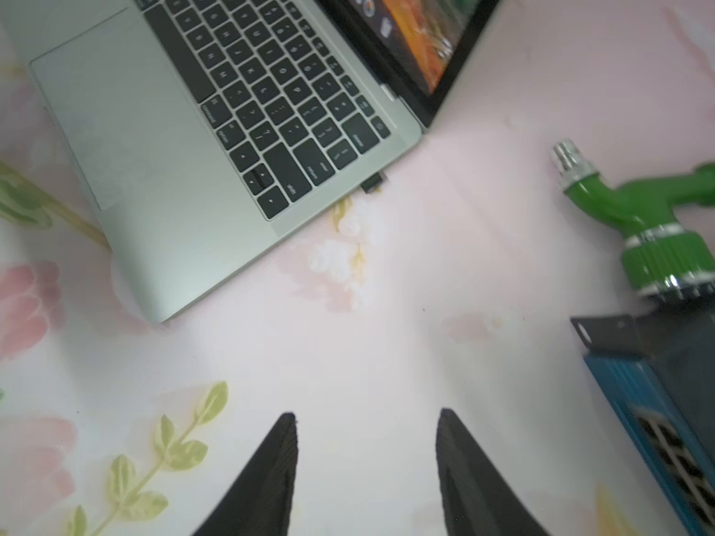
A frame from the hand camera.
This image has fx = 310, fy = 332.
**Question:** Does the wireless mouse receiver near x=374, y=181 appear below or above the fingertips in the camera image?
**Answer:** above

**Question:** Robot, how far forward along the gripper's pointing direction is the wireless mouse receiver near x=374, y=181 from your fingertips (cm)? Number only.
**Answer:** 14.4

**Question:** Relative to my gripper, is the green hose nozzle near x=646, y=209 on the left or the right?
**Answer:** right

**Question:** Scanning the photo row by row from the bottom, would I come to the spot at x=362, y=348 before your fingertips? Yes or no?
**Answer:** no

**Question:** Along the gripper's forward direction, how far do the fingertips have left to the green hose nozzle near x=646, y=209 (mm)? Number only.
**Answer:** 112

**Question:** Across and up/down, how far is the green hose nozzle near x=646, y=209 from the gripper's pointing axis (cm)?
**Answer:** right by 16.4 and up by 2.6

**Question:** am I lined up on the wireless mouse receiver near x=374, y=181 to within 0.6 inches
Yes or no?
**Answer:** no

